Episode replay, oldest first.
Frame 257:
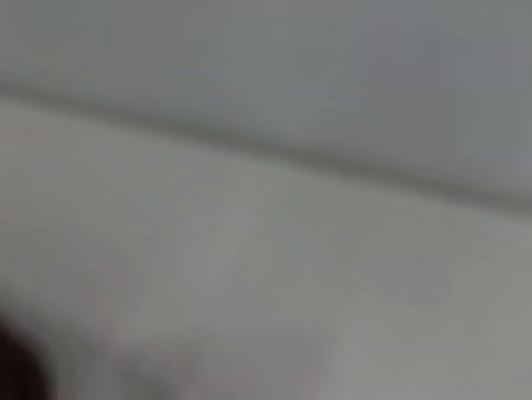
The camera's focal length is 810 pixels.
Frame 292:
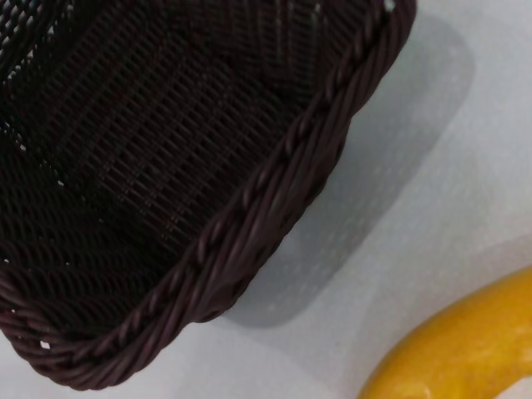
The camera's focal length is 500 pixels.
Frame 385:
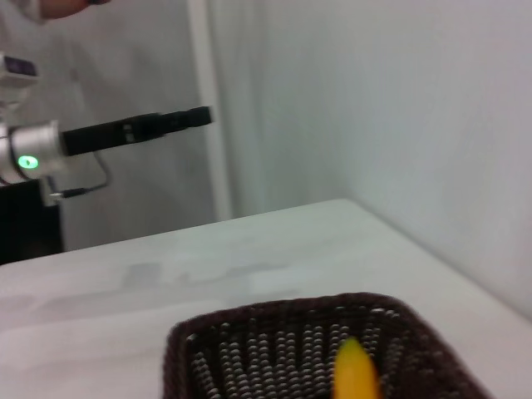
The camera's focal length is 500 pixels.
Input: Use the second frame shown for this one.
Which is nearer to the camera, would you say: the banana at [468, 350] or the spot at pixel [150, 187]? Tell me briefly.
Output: It's the banana at [468, 350].
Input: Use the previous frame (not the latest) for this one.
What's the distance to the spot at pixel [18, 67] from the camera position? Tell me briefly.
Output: Somewhere near 0.345 metres.
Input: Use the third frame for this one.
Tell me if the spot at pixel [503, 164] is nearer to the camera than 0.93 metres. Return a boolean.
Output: True
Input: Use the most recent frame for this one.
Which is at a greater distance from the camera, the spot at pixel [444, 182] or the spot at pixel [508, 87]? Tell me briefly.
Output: The spot at pixel [444, 182] is more distant.
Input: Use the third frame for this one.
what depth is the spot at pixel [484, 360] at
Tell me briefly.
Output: Its depth is about 0.497 metres.
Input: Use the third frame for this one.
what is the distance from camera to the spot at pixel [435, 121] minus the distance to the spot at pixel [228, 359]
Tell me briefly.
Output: About 0.210 metres.
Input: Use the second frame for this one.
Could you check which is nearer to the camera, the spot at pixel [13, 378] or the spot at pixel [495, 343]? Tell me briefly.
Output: That would be the spot at pixel [495, 343].
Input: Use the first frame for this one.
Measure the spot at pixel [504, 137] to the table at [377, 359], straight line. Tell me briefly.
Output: I get 0.148 metres.
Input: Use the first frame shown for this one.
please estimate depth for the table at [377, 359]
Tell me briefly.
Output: The table at [377, 359] sits about 0.419 metres away.
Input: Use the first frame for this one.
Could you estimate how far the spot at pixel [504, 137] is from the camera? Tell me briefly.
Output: About 0.461 metres from the camera.
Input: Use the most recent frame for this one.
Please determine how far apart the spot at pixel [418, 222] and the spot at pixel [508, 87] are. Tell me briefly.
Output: About 0.249 metres, straight-line.
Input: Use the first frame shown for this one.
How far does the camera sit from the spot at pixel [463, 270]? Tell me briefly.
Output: About 0.450 metres.
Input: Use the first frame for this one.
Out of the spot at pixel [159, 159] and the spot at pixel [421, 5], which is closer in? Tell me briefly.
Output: The spot at pixel [421, 5] is closer to the camera.
